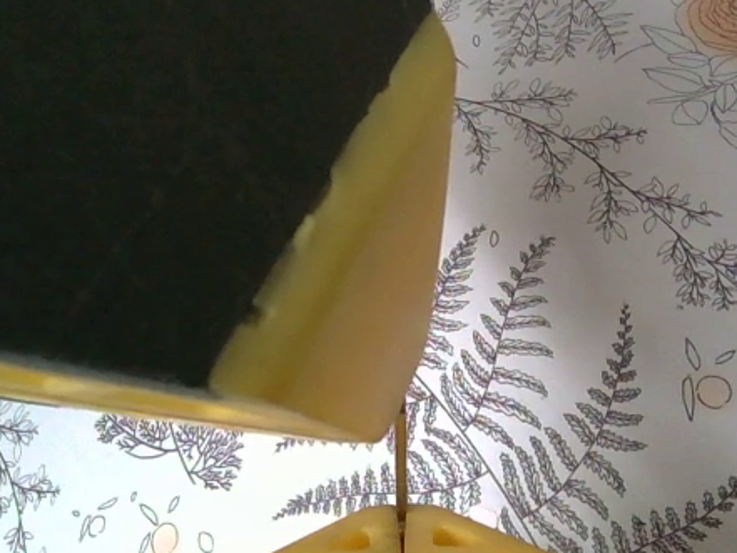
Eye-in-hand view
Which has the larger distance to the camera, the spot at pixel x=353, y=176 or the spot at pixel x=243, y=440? spot at pixel x=243, y=440
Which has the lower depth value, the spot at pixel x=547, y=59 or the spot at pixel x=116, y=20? spot at pixel x=116, y=20
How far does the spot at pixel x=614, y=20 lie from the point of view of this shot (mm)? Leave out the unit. 200
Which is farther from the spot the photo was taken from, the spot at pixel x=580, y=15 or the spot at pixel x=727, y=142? spot at pixel x=580, y=15
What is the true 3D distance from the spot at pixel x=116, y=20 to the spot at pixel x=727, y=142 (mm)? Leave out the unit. 170
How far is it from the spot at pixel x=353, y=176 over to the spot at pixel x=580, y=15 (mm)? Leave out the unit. 192
